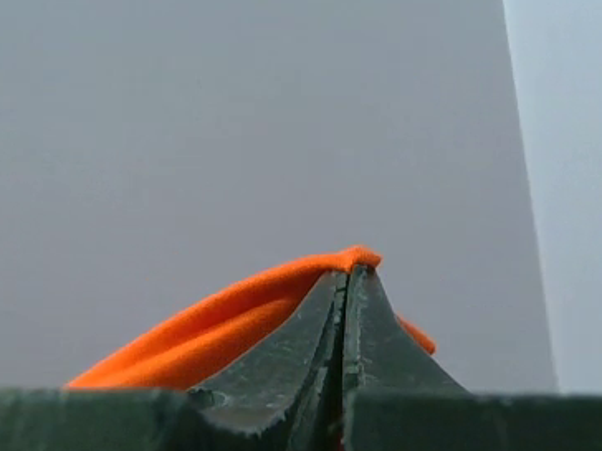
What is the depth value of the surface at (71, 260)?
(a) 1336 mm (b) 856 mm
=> b
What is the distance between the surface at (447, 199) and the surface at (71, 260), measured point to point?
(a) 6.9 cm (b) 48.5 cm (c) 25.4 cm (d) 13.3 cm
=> b
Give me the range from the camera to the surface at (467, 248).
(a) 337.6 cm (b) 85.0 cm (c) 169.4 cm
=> b
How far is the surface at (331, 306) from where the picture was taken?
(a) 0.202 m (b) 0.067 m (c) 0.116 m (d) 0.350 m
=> c
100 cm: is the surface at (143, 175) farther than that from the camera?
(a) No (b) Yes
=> a
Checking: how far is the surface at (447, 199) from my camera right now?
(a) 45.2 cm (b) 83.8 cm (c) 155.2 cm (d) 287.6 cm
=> b
